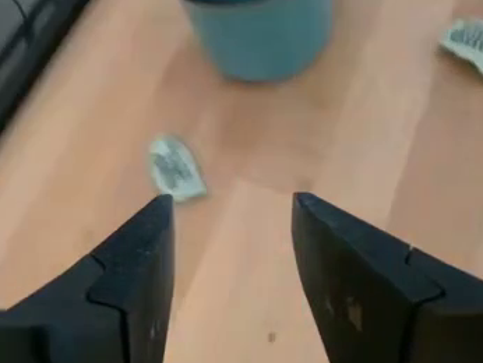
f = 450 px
fingertips to the pale green Stevia packet at (478, 41) (cm):
18 right, 1 up and 19 forward
